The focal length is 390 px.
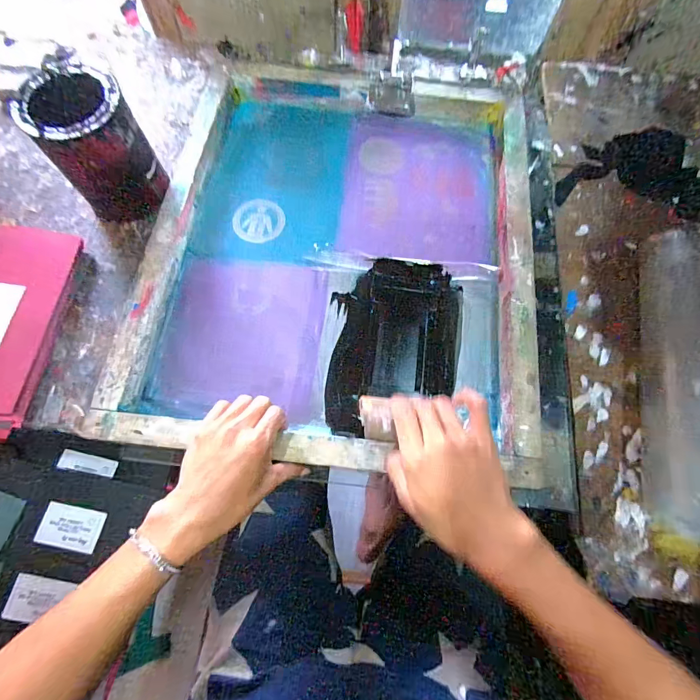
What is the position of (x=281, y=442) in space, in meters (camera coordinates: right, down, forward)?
(-0.068, 0.093, 0.387)

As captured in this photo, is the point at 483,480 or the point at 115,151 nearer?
the point at 483,480

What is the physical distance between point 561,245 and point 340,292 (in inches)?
12.65

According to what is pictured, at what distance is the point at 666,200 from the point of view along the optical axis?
54.9 cm

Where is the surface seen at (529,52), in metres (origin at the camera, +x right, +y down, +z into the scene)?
(0.349, -0.575, 0.747)

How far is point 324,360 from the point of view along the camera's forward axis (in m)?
0.454

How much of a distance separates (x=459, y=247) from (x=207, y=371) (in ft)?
1.169

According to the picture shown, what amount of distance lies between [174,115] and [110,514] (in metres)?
0.590

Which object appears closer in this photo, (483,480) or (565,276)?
(483,480)

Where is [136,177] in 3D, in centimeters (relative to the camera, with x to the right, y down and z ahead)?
(-26.2, -21.2, 47.7)

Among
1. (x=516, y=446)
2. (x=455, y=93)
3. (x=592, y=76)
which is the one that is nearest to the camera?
(x=516, y=446)

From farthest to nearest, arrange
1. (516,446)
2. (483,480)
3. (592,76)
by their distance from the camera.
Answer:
1. (592,76)
2. (516,446)
3. (483,480)

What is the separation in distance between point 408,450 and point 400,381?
0.478 feet

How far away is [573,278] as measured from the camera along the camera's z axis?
0.522 metres

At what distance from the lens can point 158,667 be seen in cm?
89.9

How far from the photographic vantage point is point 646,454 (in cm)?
43.1

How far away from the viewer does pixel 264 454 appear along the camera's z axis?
33.5cm

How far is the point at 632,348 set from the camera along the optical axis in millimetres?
477

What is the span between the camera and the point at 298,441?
0.385m

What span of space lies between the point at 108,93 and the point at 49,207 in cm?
20.7

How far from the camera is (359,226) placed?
518 millimetres

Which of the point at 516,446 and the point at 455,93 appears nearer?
the point at 516,446

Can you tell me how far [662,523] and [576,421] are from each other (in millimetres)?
129
